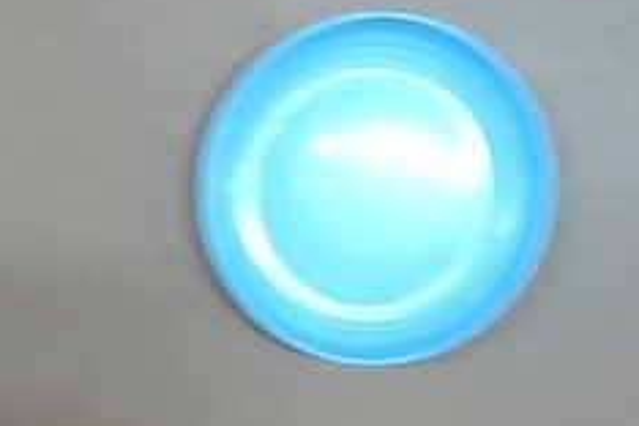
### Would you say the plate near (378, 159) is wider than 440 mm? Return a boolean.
false

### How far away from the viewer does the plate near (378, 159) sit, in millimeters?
610

